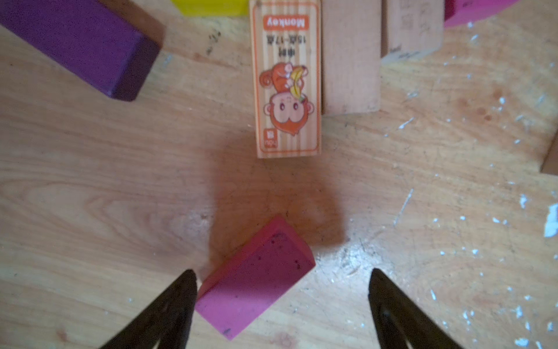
The alignment correction needed for the magenta block @ (245, 286) in the end effector's frame is 2 centimeters to the left and 0 centimeters down.
